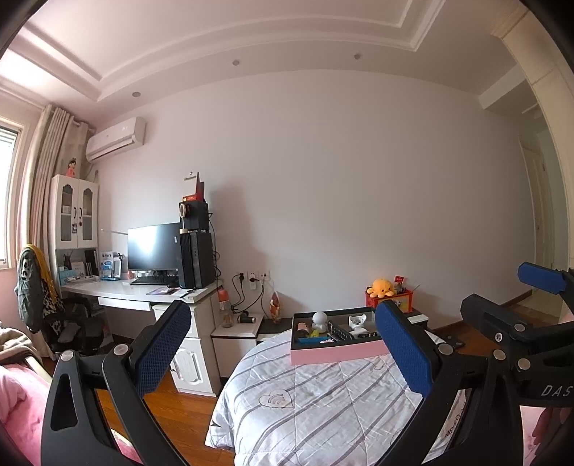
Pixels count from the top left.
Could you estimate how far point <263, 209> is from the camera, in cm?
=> I'd estimate 167.8 cm.
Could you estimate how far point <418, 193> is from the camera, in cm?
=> I'd estimate 165.2 cm.
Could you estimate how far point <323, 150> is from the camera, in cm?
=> I'd estimate 169.1 cm.
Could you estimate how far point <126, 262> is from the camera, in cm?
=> I'd estimate 169.5 cm.
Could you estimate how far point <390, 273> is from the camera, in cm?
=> I'd estimate 162.7 cm.
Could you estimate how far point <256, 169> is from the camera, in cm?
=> I'd estimate 169.7 cm.
